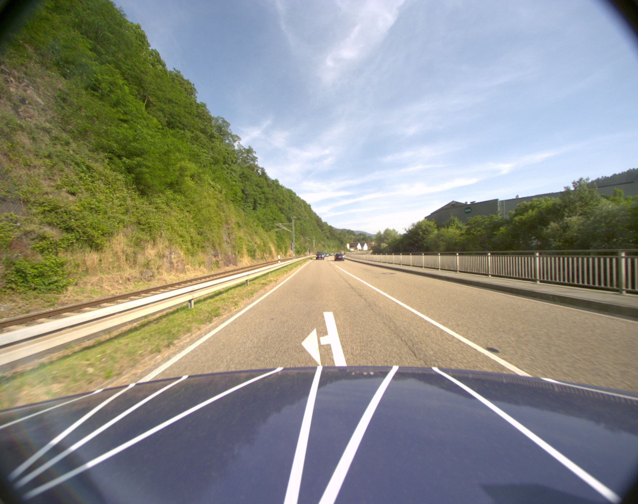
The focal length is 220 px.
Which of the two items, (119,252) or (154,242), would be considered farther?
(154,242)

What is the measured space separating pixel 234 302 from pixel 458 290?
27.9 feet

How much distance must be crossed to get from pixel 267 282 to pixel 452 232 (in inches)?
2252

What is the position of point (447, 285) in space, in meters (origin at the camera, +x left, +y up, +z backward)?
(-5.88, -1.43, -10.33)

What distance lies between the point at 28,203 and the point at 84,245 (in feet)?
8.24

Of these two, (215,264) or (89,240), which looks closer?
(89,240)

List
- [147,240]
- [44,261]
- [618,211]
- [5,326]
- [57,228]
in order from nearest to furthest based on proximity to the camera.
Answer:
[5,326] < [44,261] < [57,228] < [147,240] < [618,211]

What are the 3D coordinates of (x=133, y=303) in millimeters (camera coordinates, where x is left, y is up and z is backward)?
(7447, -1949, -8929)

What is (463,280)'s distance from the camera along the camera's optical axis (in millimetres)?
10500

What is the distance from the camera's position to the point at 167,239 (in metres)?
17.0

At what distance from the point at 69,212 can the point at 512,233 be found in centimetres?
4673

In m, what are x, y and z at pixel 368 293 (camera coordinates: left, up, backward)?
(-1.93, -1.55, -9.02)

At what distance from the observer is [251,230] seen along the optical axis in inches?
1787

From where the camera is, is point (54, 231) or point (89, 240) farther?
point (89, 240)

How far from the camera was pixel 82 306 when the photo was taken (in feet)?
27.3

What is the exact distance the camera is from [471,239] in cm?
4394

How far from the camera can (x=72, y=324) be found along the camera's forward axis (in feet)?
18.8

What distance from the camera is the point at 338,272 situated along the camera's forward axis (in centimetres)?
1822

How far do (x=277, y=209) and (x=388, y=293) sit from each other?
7181cm

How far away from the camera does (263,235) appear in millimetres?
50343

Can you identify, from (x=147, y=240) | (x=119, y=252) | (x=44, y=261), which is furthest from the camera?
(x=147, y=240)

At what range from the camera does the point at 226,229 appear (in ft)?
99.2

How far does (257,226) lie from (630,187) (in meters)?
81.0
